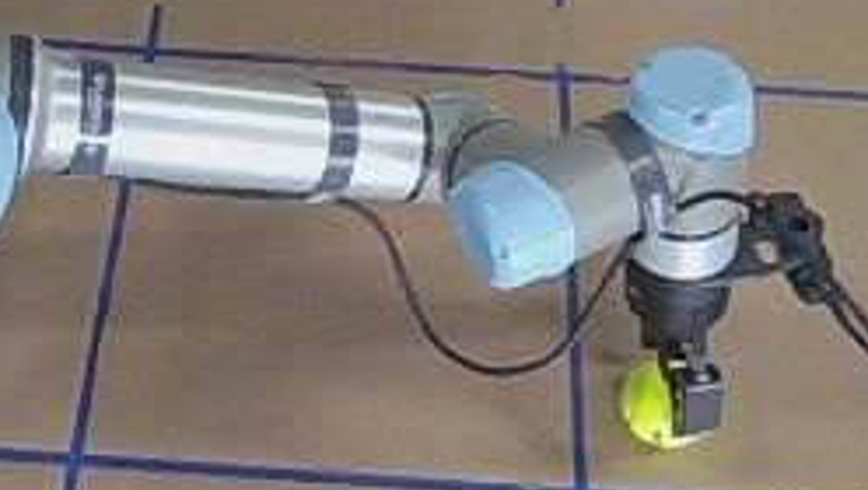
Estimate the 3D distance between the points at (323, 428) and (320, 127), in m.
0.311
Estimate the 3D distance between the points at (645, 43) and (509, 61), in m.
0.135
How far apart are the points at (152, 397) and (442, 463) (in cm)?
24.1
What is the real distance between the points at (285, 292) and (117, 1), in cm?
36.6
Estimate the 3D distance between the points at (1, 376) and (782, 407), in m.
0.639
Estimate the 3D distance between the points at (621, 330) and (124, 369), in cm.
41.6
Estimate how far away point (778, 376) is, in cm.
106.7
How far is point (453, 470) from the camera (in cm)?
101.8
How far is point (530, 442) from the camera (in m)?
1.033
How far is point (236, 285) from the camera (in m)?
1.113
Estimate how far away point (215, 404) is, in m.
1.051
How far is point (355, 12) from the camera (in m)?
1.286
